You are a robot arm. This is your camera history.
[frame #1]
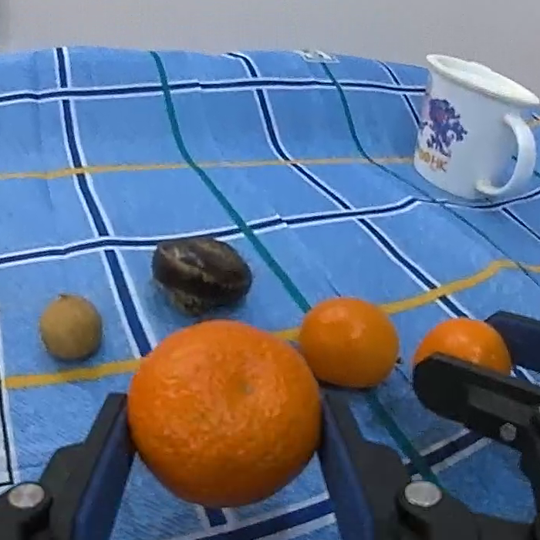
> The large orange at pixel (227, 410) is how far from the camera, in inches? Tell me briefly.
I'd estimate 3.8 inches.
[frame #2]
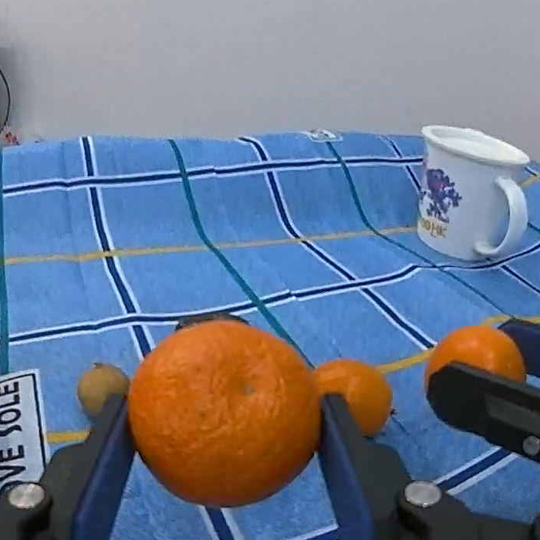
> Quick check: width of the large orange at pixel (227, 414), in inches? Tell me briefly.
Looks like 1.7 inches.
